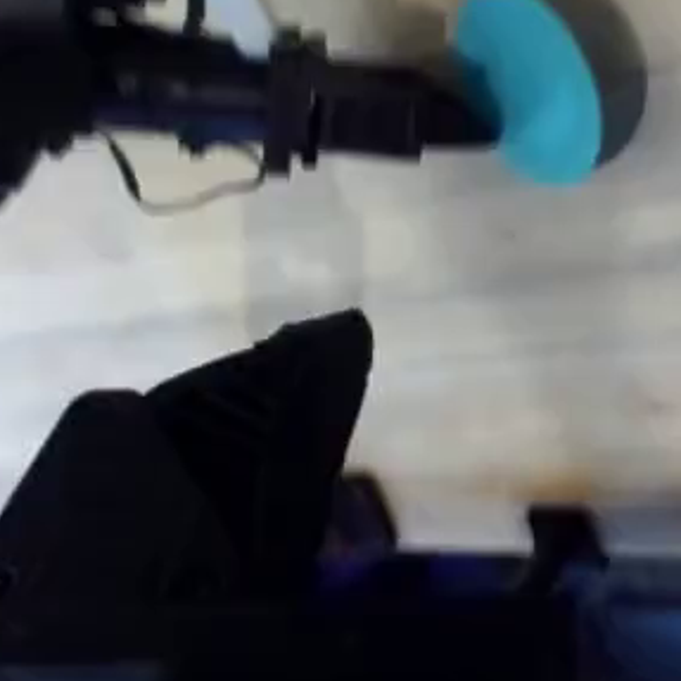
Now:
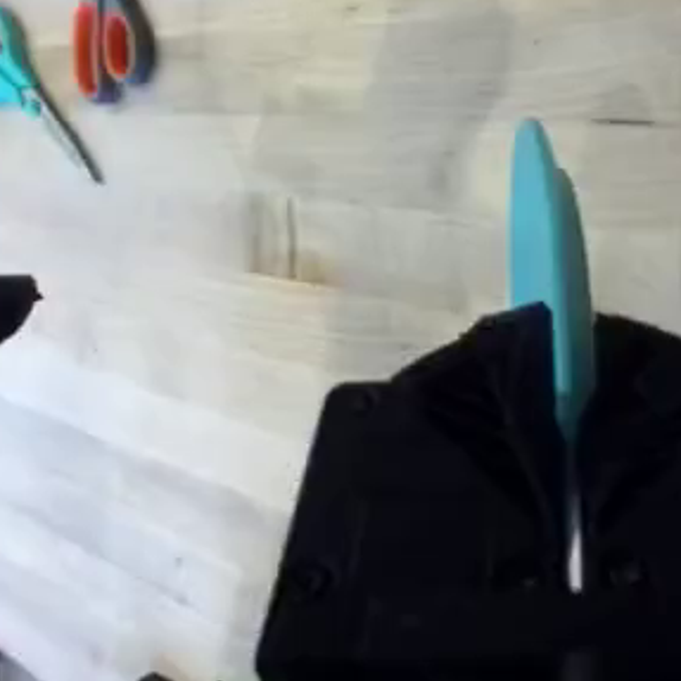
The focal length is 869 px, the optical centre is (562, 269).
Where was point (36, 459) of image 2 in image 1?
[28, 374]
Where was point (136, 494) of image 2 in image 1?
[125, 354]
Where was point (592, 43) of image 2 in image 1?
out of view
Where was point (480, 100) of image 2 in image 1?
out of view
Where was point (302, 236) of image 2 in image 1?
hidden
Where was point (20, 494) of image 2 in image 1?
[26, 411]
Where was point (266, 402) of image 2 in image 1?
[199, 225]
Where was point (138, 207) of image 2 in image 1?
hidden
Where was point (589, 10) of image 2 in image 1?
out of view
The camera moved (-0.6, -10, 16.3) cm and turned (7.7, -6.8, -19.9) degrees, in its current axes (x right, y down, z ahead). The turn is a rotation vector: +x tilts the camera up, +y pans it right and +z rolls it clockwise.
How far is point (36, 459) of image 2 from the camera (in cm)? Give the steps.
Match in image 1: (28, 374)
Lens distortion: small
With the camera's turn undone = (28, 374) rotated by (-7.7, 6.8, 19.9) degrees = (132, 319)
Shift in y = 319 - 459 = -140 px
Pixels from centre = 319 - 269 = 50 px
Depth = (focal length * move down - pixels from centre * move ahead) / shift = (869 * (-10) - 50 * 16.3) / (-140) = (-8690 - 815) / (-140) = -9505 / (-140) = 67.9 cm
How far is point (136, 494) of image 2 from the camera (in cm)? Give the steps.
Match in image 1: (125, 354)
Lens distortion: small
With the camera's turn undone = (125, 354) rotated by (-7.7, 6.8, 19.9) degrees = (220, 332)
Shift in y = 332 - 494 = -162 px
Pixels from centre = 332 - 269 = 63 px
Depth = (focal length * move down - pixels from centre * move ahead) / shift = (869 * (-10) - 63 * 16.3) / (-162) = (-8690 - 1026.9) / (-162) = -9716.9 / (-162) = 60.0 cm
